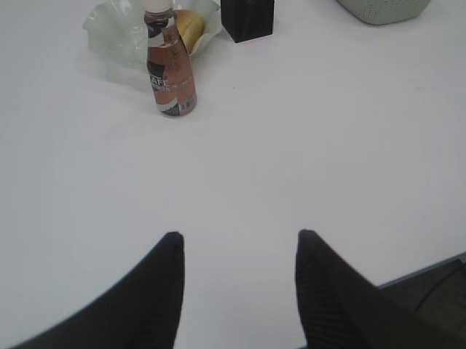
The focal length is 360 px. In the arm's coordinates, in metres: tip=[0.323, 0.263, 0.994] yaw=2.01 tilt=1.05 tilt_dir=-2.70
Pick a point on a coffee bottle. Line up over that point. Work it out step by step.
Coffee bottle: pixel (170, 65)
Spot straight below the gripper: below the picture
Offset right in the picture: about -0.082 m
Offset up in the picture: about 0.320 m
Picture right, in the arm's axes = (cos(yaw), sin(yaw)) = (cos(2.01), sin(2.01)) = (-0.425, 0.905)
Picture up, in the arm's axes = (-sin(yaw), cos(yaw)) = (-0.905, -0.425)
Move = offset right * picture right + offset up * picture up = -0.082 * (-0.425, 0.905) + 0.320 * (-0.905, -0.425) = (-0.255, -0.210) m
Target = tip + move = (0.323, 0.263) + (-0.255, -0.210) = (0.068, 0.053) m
Distance to move = sqrt((-0.255)^2 + (-0.210)^2) = 0.330 m
Lined up before moving (within 0.02 m)? 0.330 >= 0.02, so no
